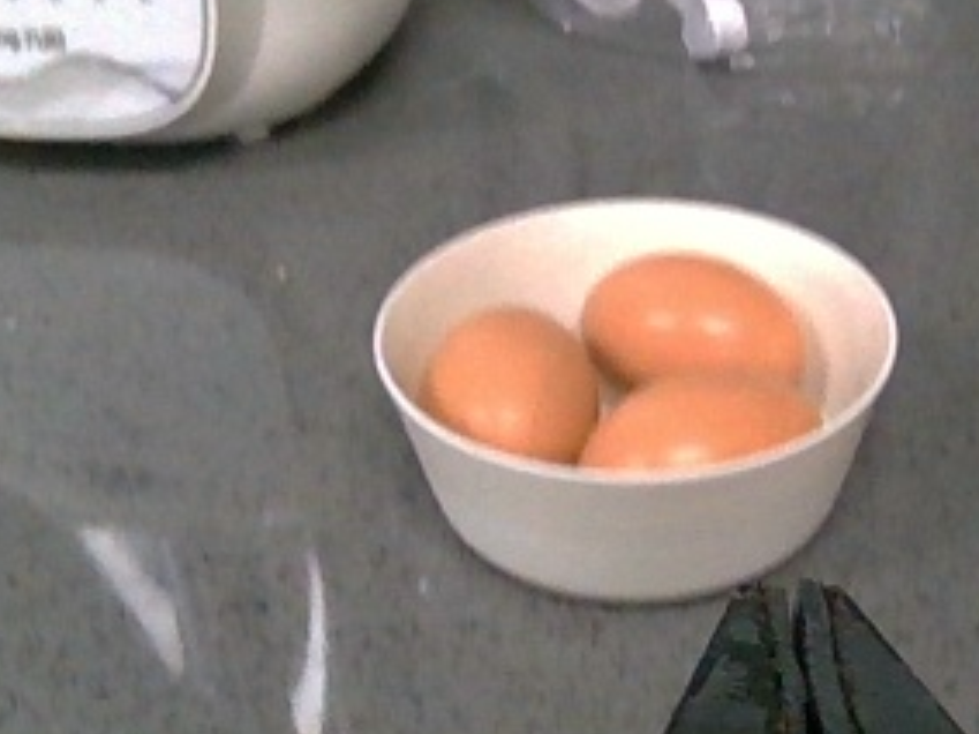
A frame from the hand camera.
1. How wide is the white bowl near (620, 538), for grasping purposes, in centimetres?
10.8 centimetres
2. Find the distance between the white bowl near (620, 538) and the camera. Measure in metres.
0.281 metres
